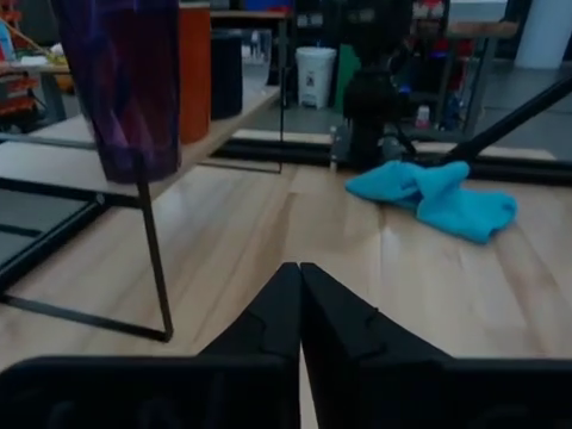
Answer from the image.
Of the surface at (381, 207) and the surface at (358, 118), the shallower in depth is the surface at (381, 207).
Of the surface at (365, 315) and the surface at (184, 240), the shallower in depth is the surface at (365, 315).
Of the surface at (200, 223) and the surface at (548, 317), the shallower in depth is the surface at (548, 317).
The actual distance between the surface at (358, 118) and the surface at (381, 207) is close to 7.1 inches.
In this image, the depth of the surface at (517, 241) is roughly 19.5 inches.
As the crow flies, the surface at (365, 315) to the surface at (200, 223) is 18.3 inches.
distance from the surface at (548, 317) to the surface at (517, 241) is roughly 5.6 inches
